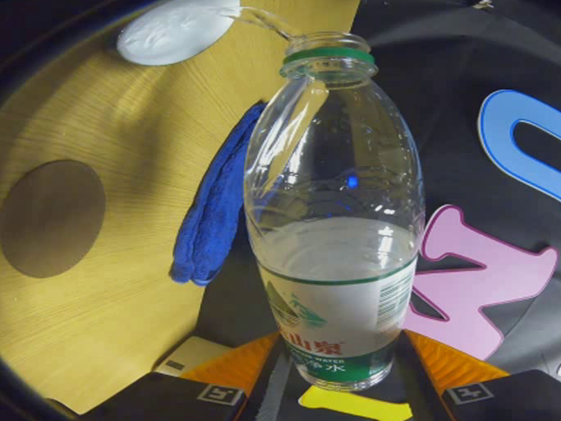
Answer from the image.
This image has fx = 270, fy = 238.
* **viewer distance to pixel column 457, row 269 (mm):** 400
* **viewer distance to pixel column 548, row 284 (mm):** 303
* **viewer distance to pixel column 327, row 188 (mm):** 76
